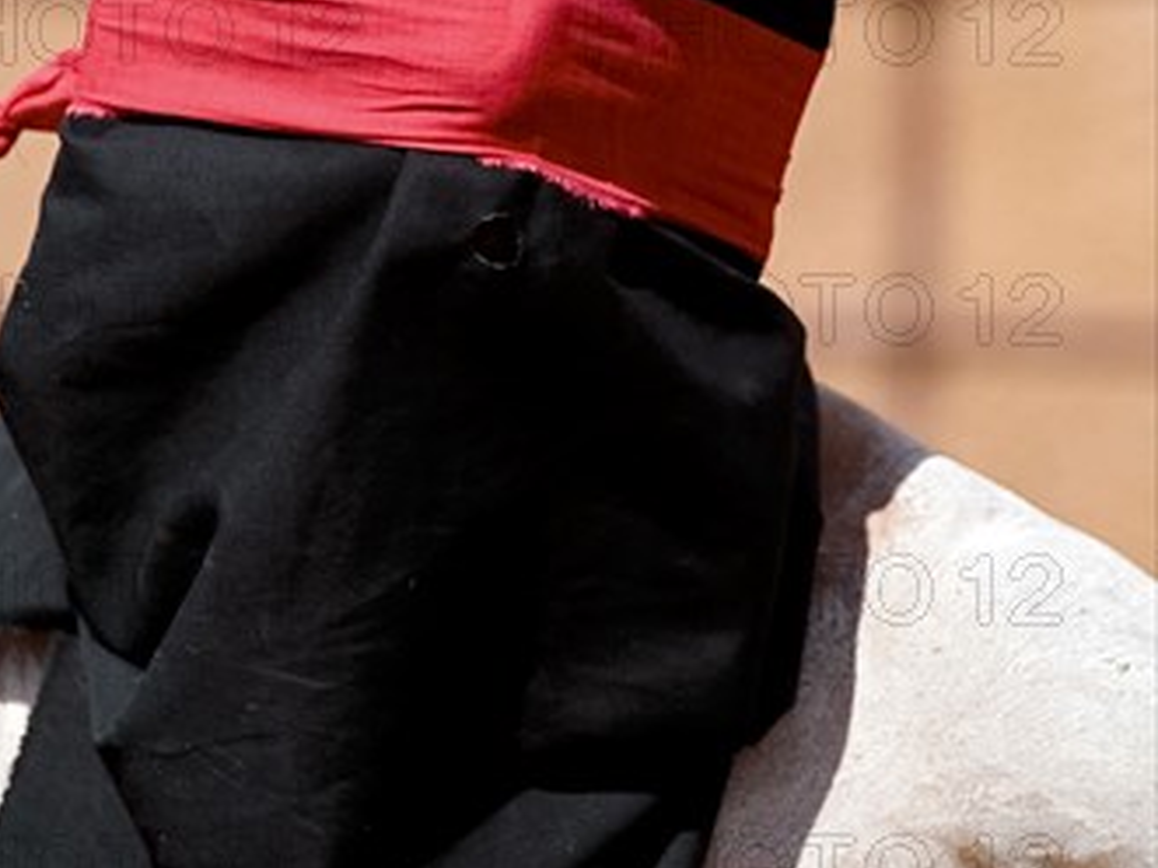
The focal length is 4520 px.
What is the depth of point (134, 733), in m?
1.188
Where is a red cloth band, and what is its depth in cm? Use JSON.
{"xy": [446, 68], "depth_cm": 117.6}
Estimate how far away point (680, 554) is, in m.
1.200
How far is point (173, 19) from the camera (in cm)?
120.7
